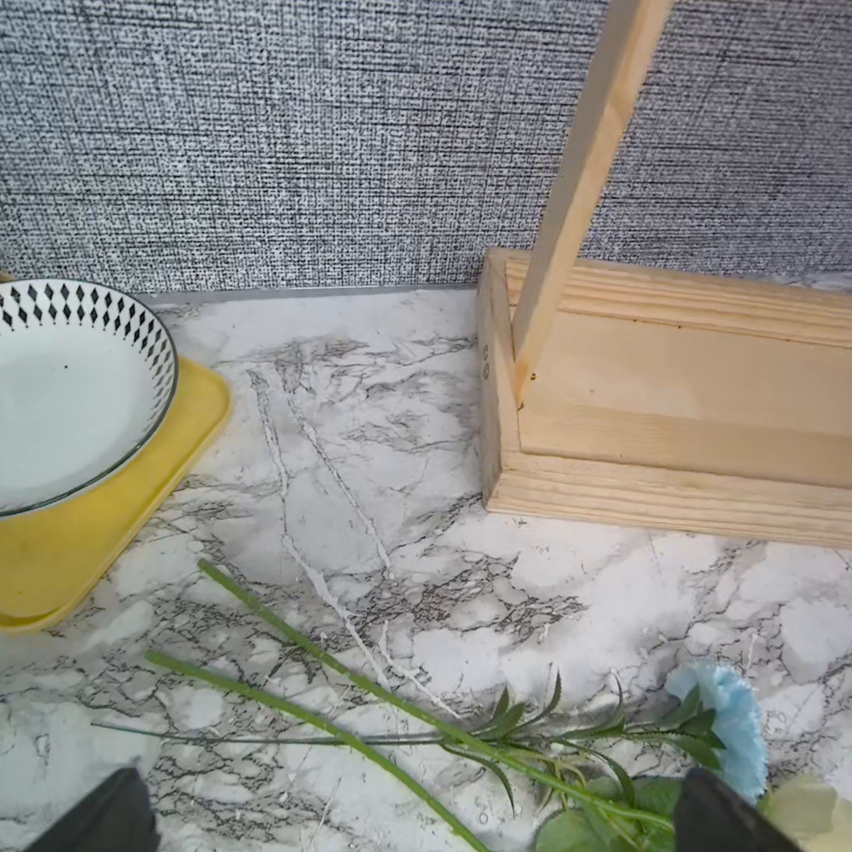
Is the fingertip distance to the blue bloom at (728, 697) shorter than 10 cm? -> No.
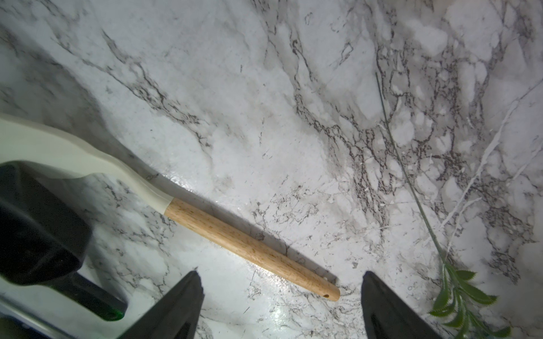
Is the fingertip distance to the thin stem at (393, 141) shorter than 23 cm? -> Yes.
